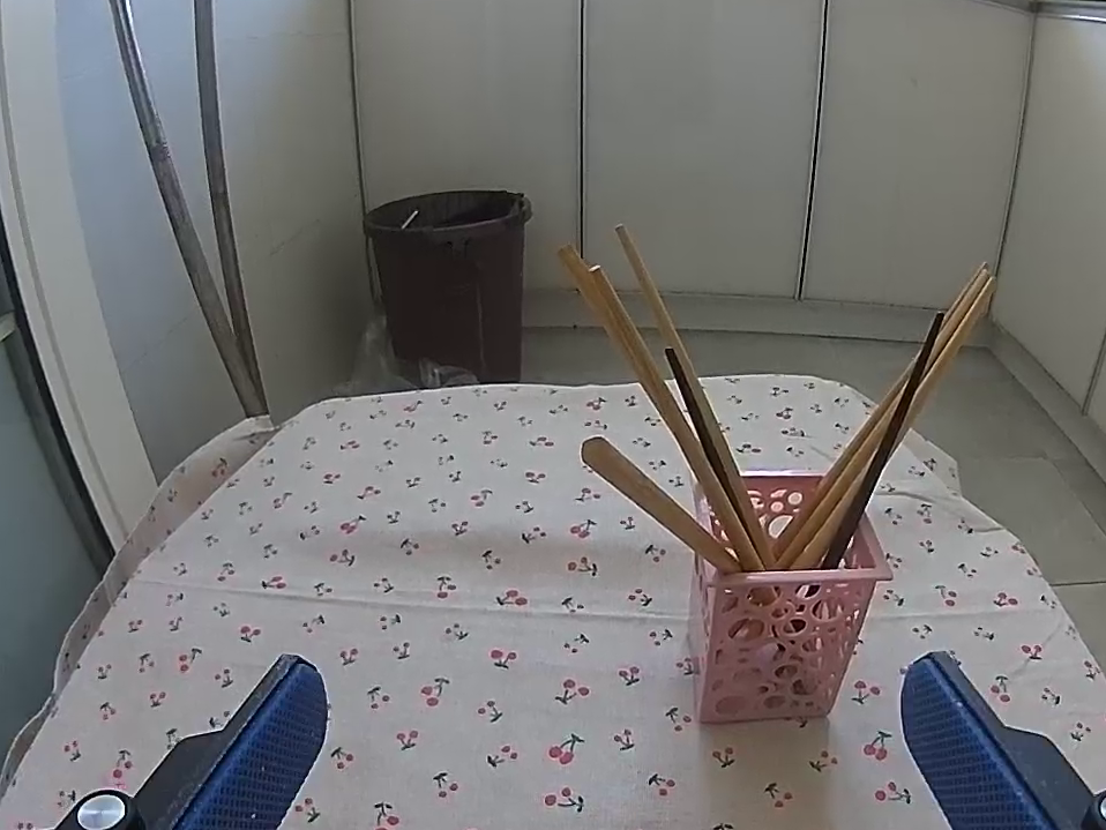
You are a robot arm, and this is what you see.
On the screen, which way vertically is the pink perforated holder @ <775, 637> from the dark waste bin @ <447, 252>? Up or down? down
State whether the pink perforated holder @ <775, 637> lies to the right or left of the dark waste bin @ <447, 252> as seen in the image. right
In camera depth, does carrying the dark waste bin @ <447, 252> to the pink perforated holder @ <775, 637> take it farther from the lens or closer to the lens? closer
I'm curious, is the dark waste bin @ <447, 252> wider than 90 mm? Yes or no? yes
